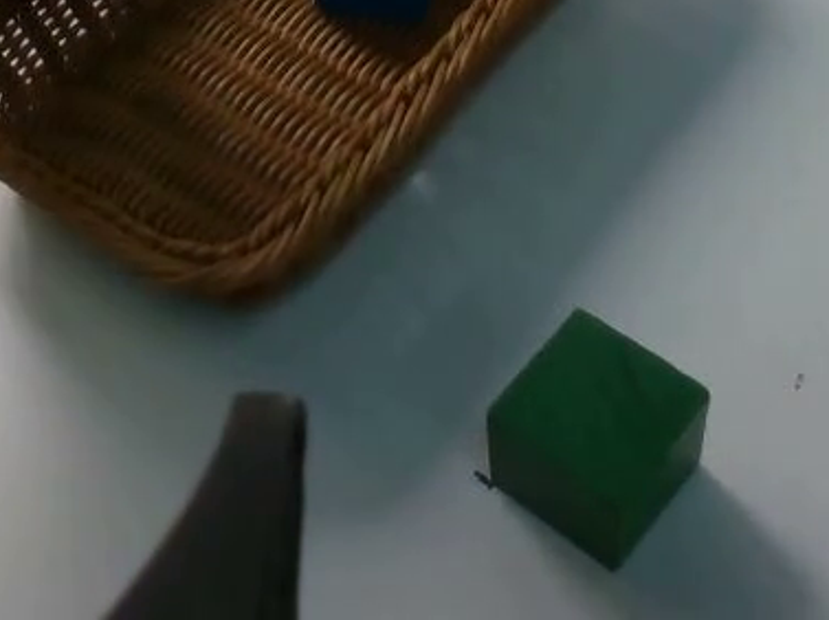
Q: What's the minimum gripper opening that fits around the green cube (centimeters)? Leave out the unit.
A: 6.2
Q: Which has more distance from the camera: the green cube or the basket?
A: basket
